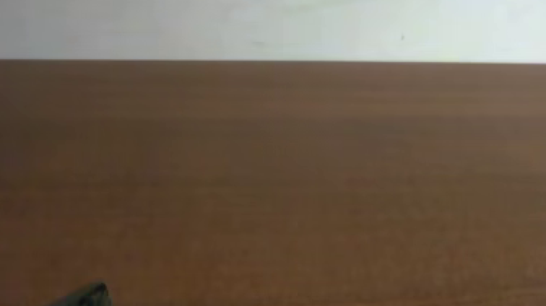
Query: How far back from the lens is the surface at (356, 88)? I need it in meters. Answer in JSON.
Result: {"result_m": 0.546}
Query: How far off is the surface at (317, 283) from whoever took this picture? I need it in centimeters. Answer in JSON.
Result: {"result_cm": 30.7}
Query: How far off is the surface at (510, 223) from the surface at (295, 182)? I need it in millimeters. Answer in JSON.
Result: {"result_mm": 177}
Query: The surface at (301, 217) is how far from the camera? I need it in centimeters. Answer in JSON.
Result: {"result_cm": 36.3}
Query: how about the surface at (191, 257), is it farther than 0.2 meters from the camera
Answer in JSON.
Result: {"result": true}
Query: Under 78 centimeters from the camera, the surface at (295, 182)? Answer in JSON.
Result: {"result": true}
